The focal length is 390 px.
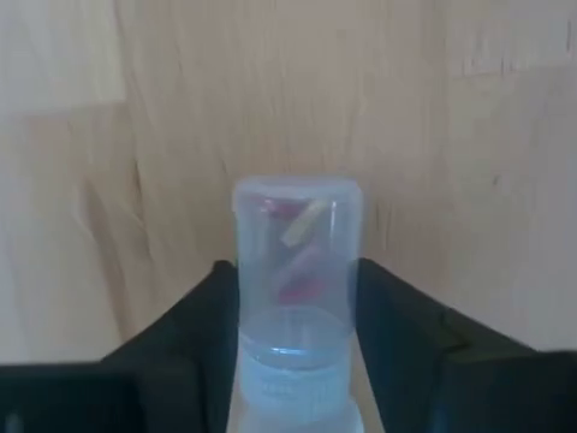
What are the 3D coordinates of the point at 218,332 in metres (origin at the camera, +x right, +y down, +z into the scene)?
(-0.012, 0.020, 0.068)

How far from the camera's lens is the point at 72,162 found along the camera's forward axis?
10.8 centimetres

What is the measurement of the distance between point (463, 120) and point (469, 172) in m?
0.014

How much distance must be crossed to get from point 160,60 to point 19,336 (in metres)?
0.094

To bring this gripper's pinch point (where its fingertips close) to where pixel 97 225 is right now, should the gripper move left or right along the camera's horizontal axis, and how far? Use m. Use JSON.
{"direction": "left", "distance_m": 0.058}

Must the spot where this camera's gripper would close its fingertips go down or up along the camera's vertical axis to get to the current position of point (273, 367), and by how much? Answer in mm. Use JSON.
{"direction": "down", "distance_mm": 23}

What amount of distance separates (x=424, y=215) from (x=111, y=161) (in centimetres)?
9.0

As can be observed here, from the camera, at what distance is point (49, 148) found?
0.107 metres

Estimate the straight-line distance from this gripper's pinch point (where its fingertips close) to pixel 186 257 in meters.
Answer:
0.032

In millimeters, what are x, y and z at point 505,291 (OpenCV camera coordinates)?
(62, 22, 118)

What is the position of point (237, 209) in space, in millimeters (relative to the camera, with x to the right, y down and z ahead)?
(-14, -2, 107)

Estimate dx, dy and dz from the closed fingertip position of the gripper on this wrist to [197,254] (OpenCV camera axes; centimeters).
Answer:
(-2.9, -0.7, 0.3)

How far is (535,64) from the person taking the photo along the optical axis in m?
0.108

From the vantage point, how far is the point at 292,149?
4.30 inches

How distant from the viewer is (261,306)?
0.105 meters

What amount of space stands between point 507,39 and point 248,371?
11.3cm

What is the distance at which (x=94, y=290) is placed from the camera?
0.113 m

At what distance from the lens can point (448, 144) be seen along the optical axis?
0.111 metres

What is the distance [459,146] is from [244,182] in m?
0.060

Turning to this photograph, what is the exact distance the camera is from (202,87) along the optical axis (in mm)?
106

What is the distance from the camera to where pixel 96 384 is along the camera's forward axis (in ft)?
0.108
